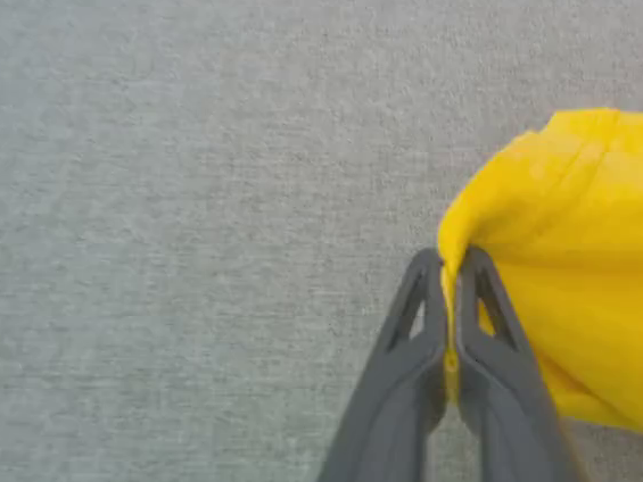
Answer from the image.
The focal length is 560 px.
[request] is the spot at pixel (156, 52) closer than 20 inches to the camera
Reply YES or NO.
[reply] YES
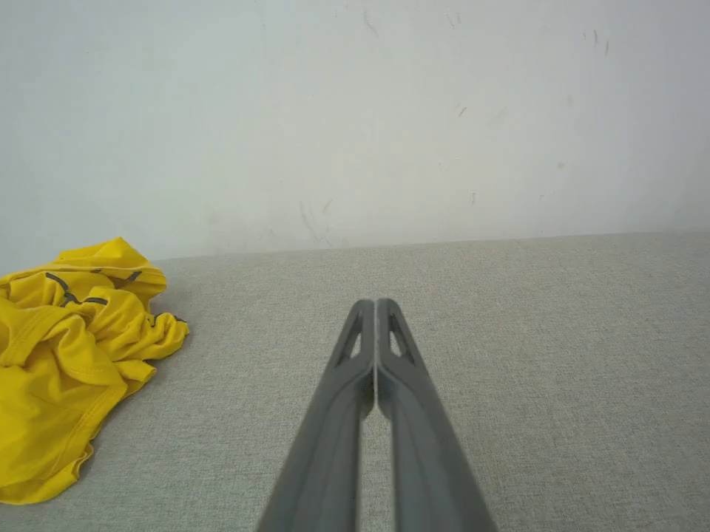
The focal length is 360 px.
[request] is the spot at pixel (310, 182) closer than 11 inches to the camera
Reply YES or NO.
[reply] NO
